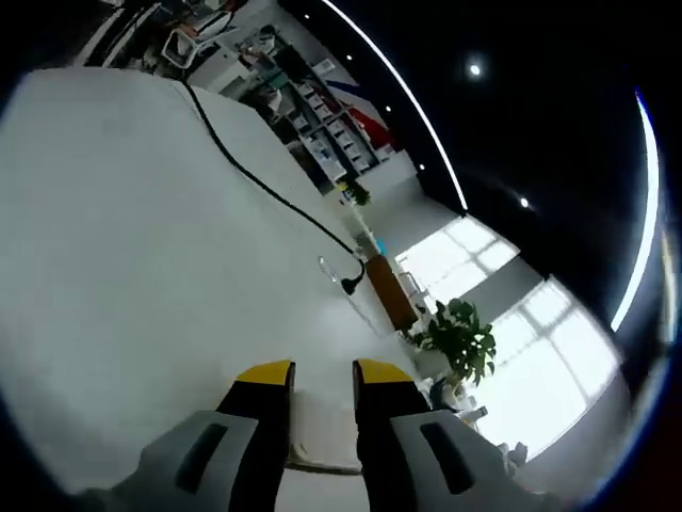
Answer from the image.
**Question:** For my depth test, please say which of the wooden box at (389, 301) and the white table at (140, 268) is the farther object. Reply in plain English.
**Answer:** My answer is the wooden box.

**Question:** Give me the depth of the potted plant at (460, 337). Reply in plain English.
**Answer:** Looks like 79 cm.

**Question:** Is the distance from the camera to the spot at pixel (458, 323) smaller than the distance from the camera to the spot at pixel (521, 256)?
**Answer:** Yes.

